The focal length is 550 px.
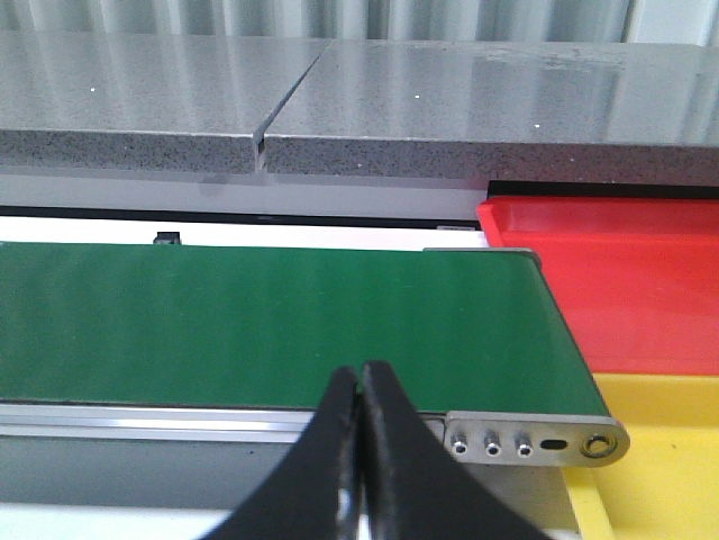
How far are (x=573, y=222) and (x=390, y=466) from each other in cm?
51.2

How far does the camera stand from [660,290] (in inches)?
18.13

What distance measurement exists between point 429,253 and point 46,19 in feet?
3.563

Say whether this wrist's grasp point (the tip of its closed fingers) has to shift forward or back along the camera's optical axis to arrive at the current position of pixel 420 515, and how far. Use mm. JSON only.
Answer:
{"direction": "back", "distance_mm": 52}

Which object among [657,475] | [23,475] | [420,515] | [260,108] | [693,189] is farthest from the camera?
[260,108]

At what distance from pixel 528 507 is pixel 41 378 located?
247 millimetres

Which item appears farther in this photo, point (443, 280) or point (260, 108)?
point (260, 108)

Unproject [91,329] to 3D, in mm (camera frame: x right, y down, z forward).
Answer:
(-144, 39, 303)

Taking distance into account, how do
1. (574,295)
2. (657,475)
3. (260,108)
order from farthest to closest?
(260,108), (574,295), (657,475)

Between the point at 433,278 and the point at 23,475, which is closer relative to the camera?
the point at 23,475

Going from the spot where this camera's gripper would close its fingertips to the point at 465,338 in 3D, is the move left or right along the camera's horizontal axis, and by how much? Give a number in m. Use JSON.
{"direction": "right", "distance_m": 0.056}

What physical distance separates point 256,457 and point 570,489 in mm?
150

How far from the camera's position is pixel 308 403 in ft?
0.838

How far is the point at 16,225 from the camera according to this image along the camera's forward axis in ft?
1.854

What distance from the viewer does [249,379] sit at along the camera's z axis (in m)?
0.269

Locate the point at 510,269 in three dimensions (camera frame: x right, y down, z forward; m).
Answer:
(0.100, 0.008, 0.358)

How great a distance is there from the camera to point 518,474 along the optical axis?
27.2 cm

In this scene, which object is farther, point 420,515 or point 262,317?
point 262,317

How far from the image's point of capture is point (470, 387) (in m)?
0.264

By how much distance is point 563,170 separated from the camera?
512mm

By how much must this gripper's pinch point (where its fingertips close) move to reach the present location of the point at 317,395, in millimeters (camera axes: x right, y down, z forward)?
(-21, 33, 143)

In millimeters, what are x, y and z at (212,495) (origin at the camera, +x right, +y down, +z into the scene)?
(-73, 121, 282)

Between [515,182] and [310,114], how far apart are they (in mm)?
219

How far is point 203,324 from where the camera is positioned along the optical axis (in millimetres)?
307

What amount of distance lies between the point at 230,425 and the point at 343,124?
36.3cm

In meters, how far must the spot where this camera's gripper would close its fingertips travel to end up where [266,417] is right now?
0.150

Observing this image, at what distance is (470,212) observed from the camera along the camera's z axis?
21.96 inches
